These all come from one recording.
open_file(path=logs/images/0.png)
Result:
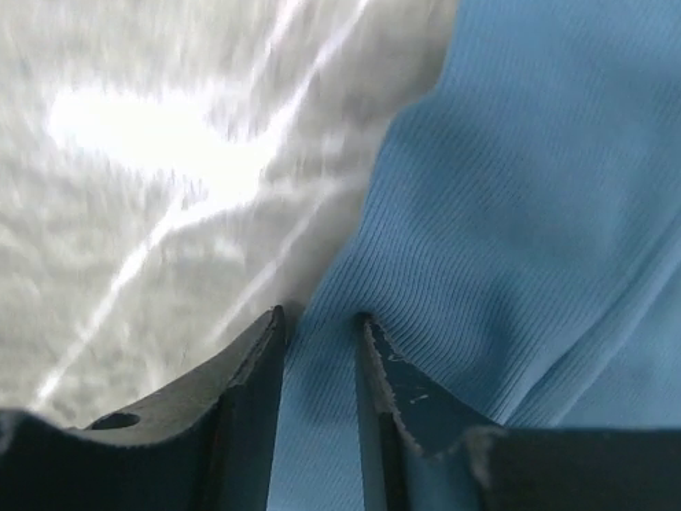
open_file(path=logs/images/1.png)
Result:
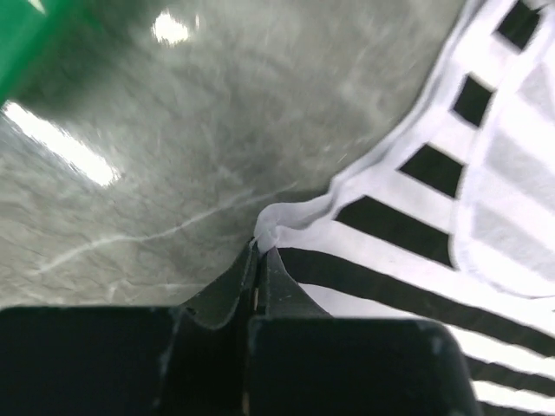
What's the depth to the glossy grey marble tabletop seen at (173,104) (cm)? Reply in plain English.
It's about 14.5 cm away.
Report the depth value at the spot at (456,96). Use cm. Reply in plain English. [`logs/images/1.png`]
About 17.0 cm.
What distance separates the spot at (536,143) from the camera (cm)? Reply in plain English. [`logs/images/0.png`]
It's roughly 13.5 cm from the lens.
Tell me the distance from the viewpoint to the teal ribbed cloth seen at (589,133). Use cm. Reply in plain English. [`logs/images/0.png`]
I'd say 13.4 cm.
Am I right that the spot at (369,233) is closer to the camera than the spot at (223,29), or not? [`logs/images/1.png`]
no
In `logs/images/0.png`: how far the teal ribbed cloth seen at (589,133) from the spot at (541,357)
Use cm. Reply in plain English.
Somewhere around 6.4 cm.
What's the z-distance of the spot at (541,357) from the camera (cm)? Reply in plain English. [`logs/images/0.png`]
Somewhere near 15.6 cm.
